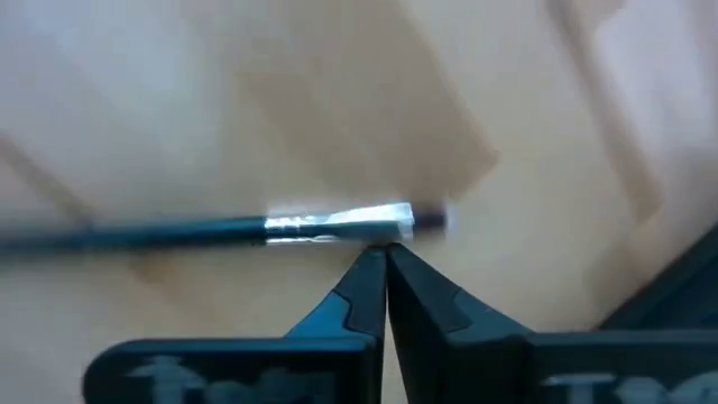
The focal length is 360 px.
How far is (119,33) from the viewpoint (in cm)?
8.8

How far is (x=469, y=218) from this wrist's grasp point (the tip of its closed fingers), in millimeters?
31

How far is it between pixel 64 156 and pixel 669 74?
191 millimetres

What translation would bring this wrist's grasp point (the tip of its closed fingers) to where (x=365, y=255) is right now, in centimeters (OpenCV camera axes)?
(-0.8, -0.4, -1.4)

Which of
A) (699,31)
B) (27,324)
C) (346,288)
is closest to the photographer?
(346,288)

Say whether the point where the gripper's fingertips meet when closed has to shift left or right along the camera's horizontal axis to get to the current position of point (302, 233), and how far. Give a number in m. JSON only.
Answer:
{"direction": "left", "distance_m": 0.026}

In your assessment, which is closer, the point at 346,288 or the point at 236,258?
the point at 346,288

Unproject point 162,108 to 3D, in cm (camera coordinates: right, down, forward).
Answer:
(-5.0, -2.3, 9.3)

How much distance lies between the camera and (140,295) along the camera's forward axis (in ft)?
0.34

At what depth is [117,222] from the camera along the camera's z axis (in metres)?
0.10

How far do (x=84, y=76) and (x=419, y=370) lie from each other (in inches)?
4.07

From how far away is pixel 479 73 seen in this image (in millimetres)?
110

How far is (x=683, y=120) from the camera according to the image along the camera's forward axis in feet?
0.44

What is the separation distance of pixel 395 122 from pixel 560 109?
0.06 metres

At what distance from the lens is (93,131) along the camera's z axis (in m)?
0.09

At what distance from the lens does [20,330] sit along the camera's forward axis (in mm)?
100

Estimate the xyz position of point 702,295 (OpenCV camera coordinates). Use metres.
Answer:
(0.131, 0.037, 0.136)

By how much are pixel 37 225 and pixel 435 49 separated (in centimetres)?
11.7

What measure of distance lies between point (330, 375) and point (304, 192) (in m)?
0.07

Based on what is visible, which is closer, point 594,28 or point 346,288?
point 346,288

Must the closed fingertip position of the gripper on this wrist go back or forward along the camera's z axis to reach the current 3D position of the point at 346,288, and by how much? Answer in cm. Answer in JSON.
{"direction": "back", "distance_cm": 3.4}

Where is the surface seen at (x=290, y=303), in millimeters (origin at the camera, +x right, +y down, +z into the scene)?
(-21, 33, 114)

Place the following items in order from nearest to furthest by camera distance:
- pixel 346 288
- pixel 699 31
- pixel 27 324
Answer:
pixel 346 288
pixel 27 324
pixel 699 31

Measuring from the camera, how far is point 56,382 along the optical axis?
0.10 meters

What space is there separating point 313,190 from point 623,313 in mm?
130

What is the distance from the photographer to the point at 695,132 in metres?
0.14

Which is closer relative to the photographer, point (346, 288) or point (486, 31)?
point (346, 288)
